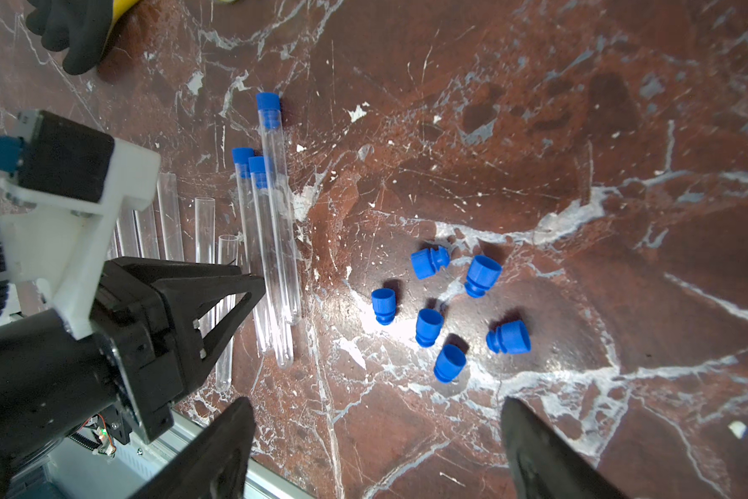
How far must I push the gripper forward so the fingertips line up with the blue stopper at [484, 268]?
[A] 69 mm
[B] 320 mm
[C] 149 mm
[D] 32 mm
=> [A]
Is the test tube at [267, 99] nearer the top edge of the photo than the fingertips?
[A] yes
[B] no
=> [A]
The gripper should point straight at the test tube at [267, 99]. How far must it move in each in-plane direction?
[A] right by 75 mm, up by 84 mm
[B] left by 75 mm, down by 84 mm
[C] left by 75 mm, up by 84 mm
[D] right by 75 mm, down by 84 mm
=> [C]
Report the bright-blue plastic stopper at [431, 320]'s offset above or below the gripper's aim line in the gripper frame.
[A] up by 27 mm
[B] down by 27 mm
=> [B]
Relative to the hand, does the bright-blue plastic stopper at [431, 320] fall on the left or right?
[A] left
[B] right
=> [B]
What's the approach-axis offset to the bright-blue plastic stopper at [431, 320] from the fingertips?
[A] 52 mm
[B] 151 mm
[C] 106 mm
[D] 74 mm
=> [D]
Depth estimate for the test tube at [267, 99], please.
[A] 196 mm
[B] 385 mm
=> [A]
